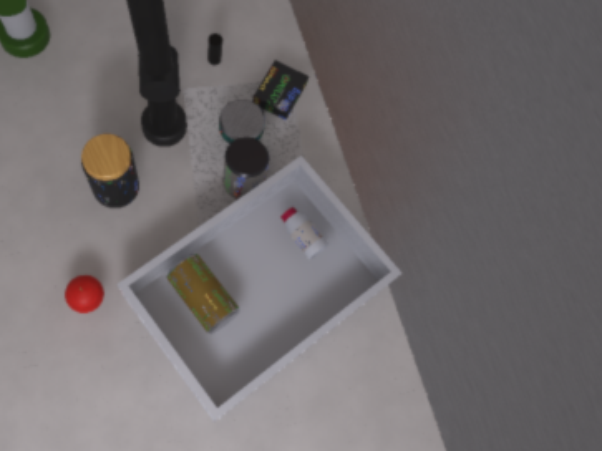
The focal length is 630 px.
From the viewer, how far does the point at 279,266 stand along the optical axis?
1102 millimetres

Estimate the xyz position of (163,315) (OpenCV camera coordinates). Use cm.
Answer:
(-23.0, 15.2, 104.2)

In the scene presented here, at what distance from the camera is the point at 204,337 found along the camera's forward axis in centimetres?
104.1

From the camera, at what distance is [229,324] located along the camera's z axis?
1055mm

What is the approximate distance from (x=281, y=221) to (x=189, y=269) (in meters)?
0.203

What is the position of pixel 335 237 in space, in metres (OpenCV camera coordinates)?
(0.060, 0.022, 1.135)

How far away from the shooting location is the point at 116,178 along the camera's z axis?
0.983m

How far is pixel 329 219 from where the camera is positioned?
1.133 m

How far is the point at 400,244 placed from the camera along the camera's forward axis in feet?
6.325

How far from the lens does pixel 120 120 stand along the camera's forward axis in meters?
1.148

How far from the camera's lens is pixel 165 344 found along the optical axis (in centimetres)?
95.7

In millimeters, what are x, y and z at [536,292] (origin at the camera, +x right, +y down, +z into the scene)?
(684, 197, 1945)

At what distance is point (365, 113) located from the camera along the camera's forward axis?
6.745ft
